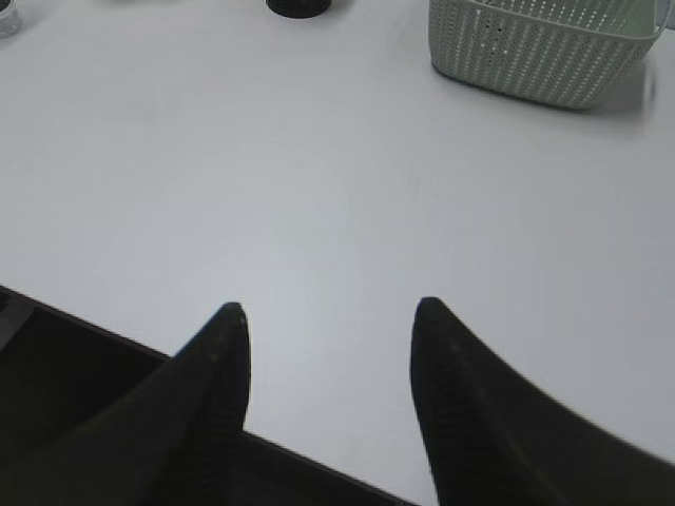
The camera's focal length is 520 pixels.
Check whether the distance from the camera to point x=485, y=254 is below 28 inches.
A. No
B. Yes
B
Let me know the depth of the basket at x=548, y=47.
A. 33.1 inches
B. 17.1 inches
B
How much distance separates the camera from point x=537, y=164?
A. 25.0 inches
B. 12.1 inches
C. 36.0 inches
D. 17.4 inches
D
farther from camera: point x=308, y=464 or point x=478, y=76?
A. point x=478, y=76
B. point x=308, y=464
A
